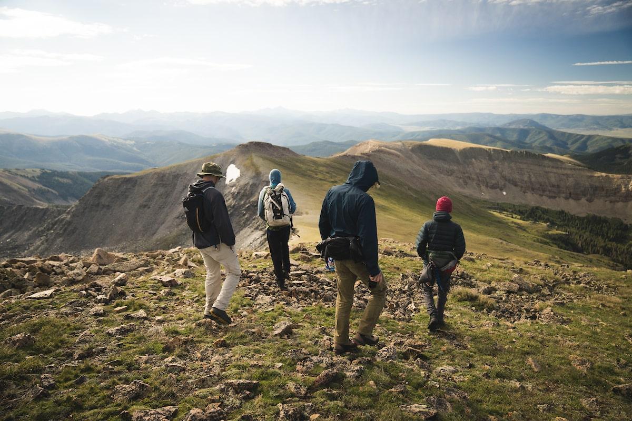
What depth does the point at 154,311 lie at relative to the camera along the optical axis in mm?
9188

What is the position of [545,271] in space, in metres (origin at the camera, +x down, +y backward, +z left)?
(3.35, -17.34, -12.66)

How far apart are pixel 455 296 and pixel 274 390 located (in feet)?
29.6

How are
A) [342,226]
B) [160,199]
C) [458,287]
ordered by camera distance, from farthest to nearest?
1. [160,199]
2. [458,287]
3. [342,226]

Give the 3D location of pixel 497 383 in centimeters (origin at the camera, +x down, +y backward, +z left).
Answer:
(364, -662, -382)

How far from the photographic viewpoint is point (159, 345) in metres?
7.21

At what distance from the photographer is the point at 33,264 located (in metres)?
11.9

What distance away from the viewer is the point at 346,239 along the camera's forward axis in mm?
6441

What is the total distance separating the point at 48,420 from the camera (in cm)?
477

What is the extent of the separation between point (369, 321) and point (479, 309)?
6256mm

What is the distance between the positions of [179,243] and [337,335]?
5126cm

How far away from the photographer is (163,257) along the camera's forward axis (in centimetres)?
1627

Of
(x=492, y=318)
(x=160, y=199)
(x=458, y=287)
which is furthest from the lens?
(x=160, y=199)

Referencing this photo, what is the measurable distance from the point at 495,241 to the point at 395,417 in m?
59.3

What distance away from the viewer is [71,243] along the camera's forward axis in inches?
2744

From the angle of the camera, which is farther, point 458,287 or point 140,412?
point 458,287

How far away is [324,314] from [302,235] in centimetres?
1784

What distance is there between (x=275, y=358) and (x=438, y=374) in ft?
11.7

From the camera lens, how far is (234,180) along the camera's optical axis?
6219 cm

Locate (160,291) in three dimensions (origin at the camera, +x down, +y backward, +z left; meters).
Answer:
(2.78, -10.77, 5.32)

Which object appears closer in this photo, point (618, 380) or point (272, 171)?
point (618, 380)

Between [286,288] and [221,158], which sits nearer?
[286,288]

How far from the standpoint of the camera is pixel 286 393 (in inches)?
219
